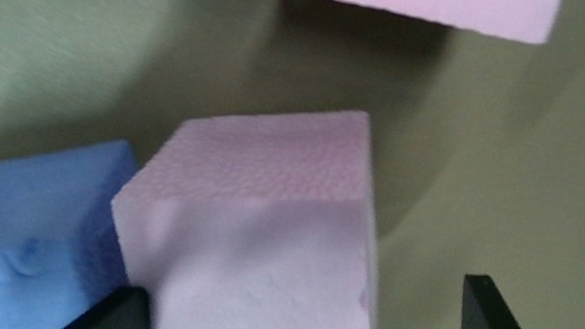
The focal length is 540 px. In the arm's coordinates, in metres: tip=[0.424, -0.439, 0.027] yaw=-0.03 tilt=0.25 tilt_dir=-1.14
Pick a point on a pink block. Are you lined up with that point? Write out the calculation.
Pink block: at (259, 267)
Spot straight below the gripper: (305, 302)
Offset right in the picture ~ -0.011 m
Offset up in the picture ~ 0.030 m
Picture right, in the arm's axes = (cos(yaw), sin(yaw)) = (cos(-0.03), sin(-0.03)) = (1.000, -0.030)
Picture up, in the arm's axes = (-sin(yaw), cos(yaw)) = (0.030, 1.000)
Move = offset right * picture right + offset up * picture up = -0.011 * (1.000, -0.030) + 0.030 * (0.030, 1.000) = (-0.010, 0.030) m
Target = tip + move = (0.424, -0.439) + (-0.010, 0.030) = (0.414, -0.409) m
Distance to move = sqrt((-0.010)**2 + 0.030**2) = 0.032 m
Lined up (within 0.02 m)? 0.032 >= 0.02, so no
